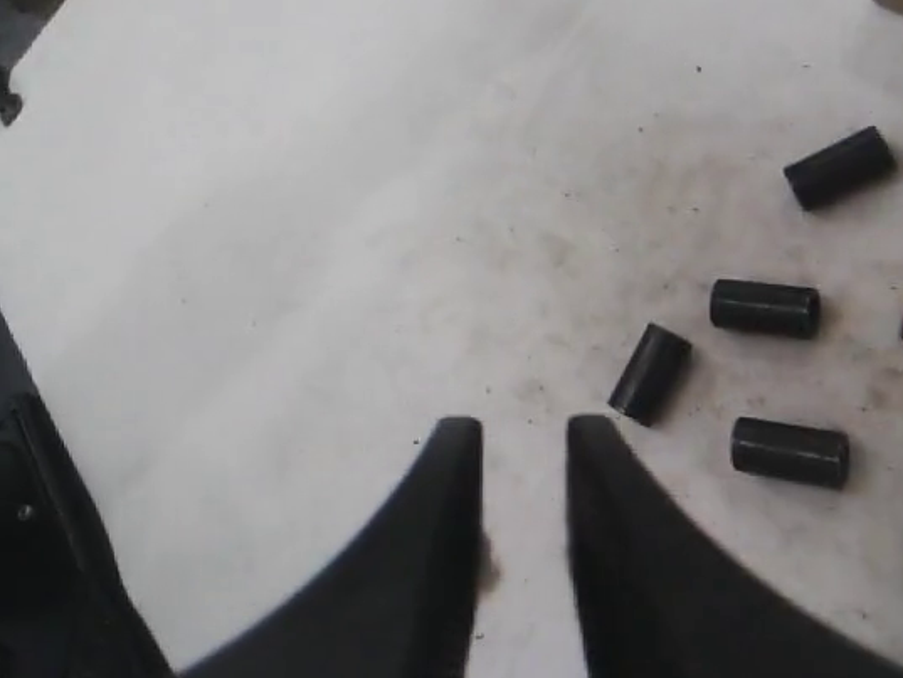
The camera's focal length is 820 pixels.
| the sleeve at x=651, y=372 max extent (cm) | 3.4 |
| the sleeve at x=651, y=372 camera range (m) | 0.296 |
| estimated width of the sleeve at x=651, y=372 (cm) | 1.9 |
